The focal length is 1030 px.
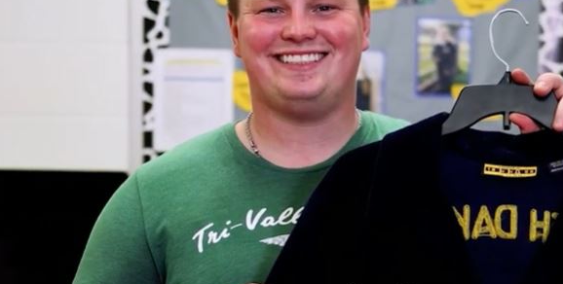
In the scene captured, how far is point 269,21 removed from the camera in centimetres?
138

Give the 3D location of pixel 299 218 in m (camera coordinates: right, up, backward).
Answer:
(0.02, -0.10, -1.36)

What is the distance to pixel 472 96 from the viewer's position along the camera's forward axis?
54.6 inches

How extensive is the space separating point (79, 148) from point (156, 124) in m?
0.23

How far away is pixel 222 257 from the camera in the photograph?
142cm

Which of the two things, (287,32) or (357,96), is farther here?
(357,96)

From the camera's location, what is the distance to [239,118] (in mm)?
2893

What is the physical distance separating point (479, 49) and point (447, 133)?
1508 millimetres

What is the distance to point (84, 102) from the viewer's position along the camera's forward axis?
2.92 meters

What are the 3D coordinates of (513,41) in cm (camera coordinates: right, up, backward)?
(65, 28, -282)

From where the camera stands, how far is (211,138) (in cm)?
151

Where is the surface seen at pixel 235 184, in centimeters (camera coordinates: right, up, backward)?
(-6, -6, -144)

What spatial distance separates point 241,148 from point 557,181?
443mm

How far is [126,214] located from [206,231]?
12 centimetres

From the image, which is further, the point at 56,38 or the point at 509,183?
the point at 56,38

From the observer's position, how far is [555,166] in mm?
1360

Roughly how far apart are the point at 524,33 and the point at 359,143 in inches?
58.5

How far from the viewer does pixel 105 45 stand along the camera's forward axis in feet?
9.55

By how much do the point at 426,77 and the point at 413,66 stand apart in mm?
46

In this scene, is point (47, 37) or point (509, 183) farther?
point (47, 37)

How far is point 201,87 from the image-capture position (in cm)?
289
